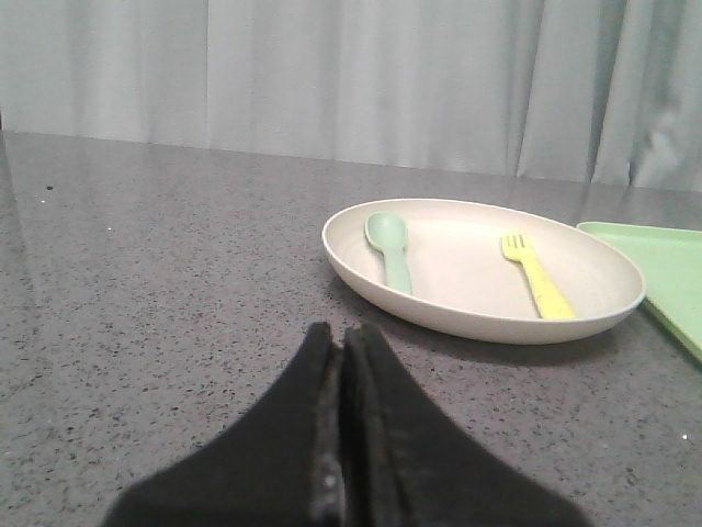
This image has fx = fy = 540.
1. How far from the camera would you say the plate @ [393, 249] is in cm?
approx. 42.1 centimeters
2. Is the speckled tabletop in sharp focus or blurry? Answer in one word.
Sharp
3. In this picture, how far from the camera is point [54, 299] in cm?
approx. 33.2 centimeters
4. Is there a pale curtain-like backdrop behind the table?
Yes, there is.
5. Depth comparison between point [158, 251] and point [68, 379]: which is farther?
point [158, 251]
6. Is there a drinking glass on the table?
No, there isn't one.
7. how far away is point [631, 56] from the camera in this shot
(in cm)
approx. 70.8 centimeters
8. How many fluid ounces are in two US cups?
Two US cups hold 16 US fluid ounces.
